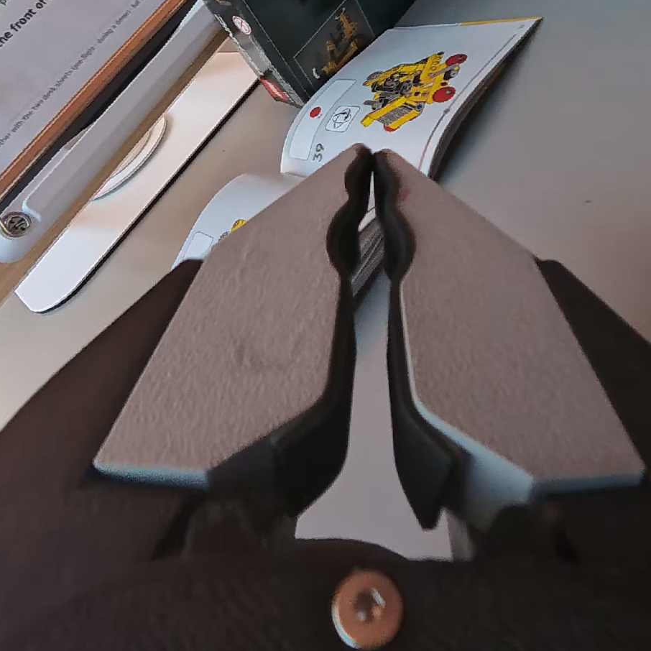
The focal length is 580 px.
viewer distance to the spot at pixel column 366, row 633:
2.4 in
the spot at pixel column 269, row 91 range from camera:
12.9 in
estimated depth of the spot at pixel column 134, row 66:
11.4 in
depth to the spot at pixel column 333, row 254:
3.9 in
